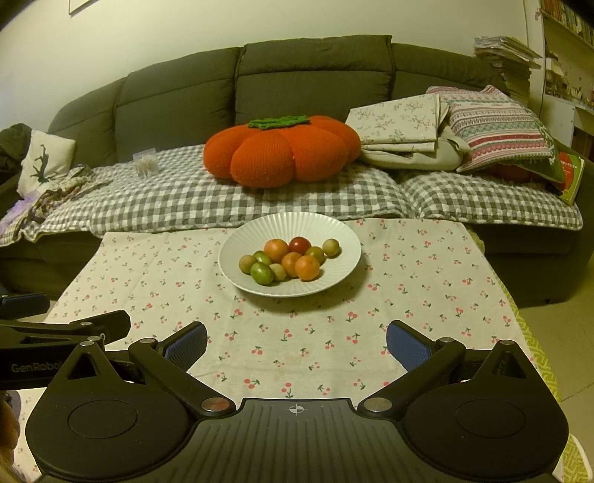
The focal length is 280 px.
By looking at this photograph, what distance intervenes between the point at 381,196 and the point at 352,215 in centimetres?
8.2

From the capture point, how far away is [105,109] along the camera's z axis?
0.921 m

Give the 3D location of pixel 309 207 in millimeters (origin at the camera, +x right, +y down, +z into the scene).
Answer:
(22, -97, 531)

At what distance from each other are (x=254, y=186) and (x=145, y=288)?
0.926 feet

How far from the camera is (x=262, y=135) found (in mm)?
529

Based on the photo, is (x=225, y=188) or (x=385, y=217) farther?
(x=225, y=188)

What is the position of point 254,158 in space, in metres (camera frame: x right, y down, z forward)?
(-0.083, -0.187, 0.499)

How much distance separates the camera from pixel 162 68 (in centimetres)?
89.9

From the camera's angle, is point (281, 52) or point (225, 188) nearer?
point (225, 188)

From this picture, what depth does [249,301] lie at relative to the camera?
38.7 cm

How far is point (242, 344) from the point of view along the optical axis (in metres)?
0.326

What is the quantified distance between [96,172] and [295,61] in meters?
0.925

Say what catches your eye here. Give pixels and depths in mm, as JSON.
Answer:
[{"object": "white ribbed plate", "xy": [334, 238], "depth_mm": 450}, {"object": "pale cloth", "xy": [297, 334], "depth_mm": 332}]

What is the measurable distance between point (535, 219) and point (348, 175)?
19.15 inches

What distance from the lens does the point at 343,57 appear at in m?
0.806

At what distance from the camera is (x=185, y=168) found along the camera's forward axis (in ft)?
2.280

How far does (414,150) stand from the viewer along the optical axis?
0.599m

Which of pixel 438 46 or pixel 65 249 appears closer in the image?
pixel 65 249
